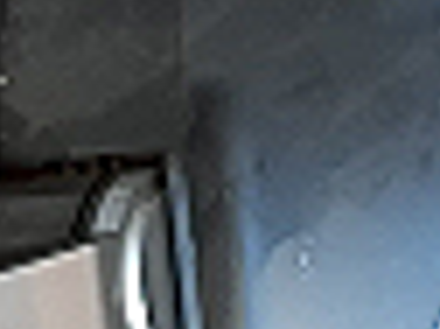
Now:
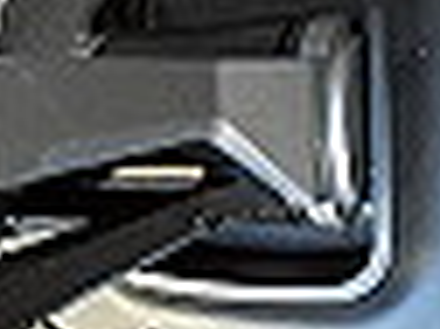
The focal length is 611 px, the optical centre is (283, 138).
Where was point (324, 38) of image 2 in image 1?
[122, 202]
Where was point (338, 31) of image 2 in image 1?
[137, 193]
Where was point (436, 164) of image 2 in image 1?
[249, 296]
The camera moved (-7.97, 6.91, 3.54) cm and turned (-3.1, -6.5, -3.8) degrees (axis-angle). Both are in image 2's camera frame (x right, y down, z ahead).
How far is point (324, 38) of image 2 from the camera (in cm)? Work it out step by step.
In image 1: (122, 202)
Lens distortion: small
Corrected for the turn = (122, 202) rotated by (3.1, 6.5, 3.8) degrees = (192, 159)
Shift in x = 192 - 324 = -132 px
Pixels from centre = 192 - 283 = -91 px
Depth = (focal length × move right - pixels from centre × move ahead) / shift = (611 × (-7.97) - (-91) × 3.54) / (-132) = (-4869.67 - (-322.14)) / (-132) = -4547.53 / (-132) = 34.5 cm
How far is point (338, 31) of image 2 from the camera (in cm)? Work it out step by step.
In image 1: (137, 193)
Lens distortion: small
Corrected for the turn = (137, 193) rotated by (3.1, 6.5, 3.8) degrees = (207, 152)
Shift in x = 207 - 338 = -131 px
Pixels from centre = 207 - 283 = -76 px
Depth = (focal length × move right - pixels from centre × move ahead) / shift = (611 × (-7.97) - (-76) × 3.54) / (-131) = (-4869.67 - (-269.04)) / (-131) = -4600.63 / (-131) = 35.1 cm
